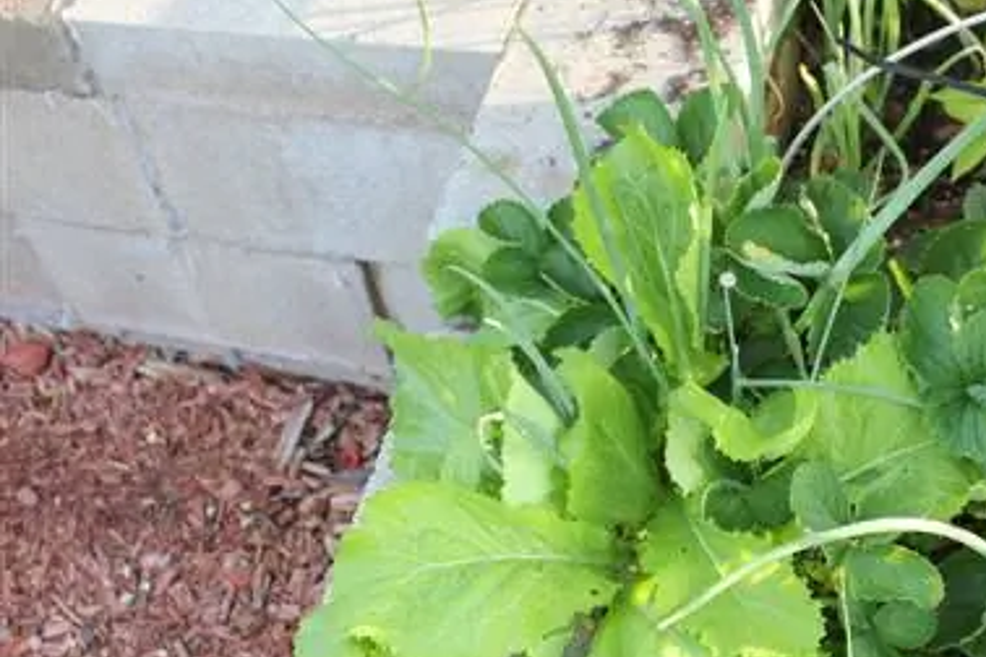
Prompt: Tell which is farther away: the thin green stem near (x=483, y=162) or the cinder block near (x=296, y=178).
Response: The cinder block is the more distant one.

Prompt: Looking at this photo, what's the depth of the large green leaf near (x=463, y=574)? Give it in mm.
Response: The camera is 1934 mm from the large green leaf near (x=463, y=574).

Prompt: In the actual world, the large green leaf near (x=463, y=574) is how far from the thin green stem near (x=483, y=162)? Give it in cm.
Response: Somewhere around 40.3 cm.

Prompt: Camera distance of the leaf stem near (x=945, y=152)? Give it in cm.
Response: Approximately 191.2 cm.

